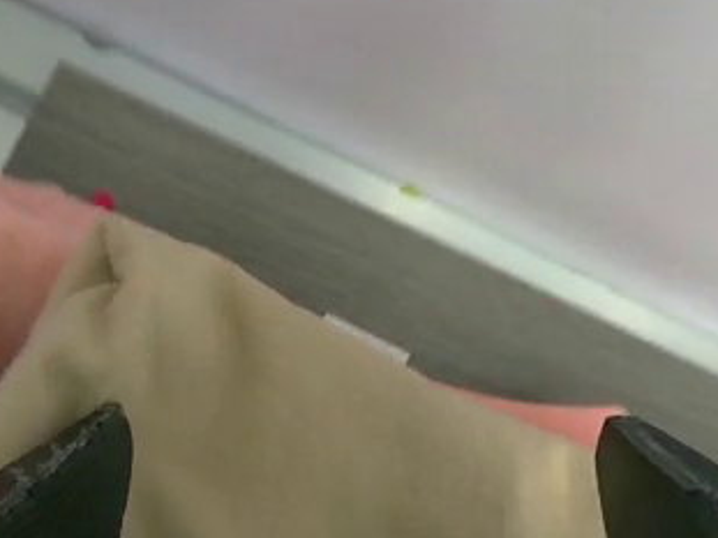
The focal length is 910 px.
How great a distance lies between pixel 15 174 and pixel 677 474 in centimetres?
18.0

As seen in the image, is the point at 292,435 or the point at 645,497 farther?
the point at 292,435

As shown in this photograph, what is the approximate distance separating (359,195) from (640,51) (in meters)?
0.100

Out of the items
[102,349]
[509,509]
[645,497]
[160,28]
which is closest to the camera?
[645,497]

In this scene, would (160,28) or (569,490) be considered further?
(160,28)

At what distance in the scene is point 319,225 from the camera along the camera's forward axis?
253 mm

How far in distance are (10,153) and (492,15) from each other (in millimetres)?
124

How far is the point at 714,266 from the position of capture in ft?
0.831

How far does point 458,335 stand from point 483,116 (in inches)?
2.55

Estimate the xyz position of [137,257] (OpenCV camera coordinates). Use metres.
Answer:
(-0.042, -0.002, 0.174)

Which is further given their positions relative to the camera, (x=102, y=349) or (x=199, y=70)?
(x=199, y=70)

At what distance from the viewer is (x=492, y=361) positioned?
0.851 feet

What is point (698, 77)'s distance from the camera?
0.187 meters

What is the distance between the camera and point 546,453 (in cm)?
20.1

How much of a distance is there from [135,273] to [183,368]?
2.0 cm

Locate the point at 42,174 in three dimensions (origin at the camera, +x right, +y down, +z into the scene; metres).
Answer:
(-0.080, -0.024, 0.233)

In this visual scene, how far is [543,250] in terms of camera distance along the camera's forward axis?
27.5 centimetres

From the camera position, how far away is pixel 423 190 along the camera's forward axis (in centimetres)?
27.1

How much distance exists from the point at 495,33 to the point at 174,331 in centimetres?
9.3

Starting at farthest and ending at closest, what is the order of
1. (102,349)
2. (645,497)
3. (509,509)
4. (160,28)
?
(160,28) → (509,509) → (102,349) → (645,497)

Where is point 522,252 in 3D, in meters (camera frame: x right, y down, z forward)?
(0.050, -0.005, 0.274)

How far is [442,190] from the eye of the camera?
269mm

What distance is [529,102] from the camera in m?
0.216
